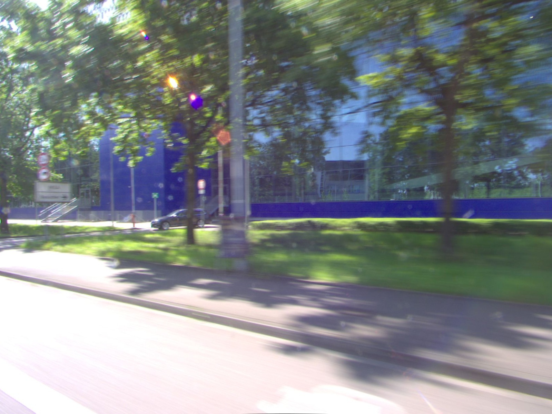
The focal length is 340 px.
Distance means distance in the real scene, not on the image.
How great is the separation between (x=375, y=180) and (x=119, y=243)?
38815 millimetres

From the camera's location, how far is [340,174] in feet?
108

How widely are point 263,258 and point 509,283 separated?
5054 mm

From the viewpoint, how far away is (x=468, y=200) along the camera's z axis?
26843mm

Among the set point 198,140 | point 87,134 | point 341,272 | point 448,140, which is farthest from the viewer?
point 87,134

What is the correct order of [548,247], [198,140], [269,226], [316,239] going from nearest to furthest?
[548,247], [198,140], [316,239], [269,226]

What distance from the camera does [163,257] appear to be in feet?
32.1

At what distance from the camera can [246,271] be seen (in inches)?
297

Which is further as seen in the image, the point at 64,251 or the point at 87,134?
the point at 87,134

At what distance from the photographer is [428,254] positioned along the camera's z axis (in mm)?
10225

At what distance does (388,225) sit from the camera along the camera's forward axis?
16299 mm

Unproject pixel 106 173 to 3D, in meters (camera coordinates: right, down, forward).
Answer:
(-21.23, -4.02, 42.95)

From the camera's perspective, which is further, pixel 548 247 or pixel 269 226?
pixel 269 226

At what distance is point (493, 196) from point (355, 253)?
20.6 metres

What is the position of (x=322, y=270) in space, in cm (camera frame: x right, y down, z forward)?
(96, 128, 704)

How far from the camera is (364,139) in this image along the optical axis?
15014 mm

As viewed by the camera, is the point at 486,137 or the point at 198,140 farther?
the point at 198,140

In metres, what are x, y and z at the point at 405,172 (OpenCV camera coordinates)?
(18.90, -4.81, 49.03)

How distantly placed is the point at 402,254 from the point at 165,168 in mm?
31032

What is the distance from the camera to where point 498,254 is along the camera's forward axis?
1075cm

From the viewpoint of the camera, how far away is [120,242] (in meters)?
14.7

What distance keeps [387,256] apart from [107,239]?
1232 cm

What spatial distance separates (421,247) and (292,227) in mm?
8347
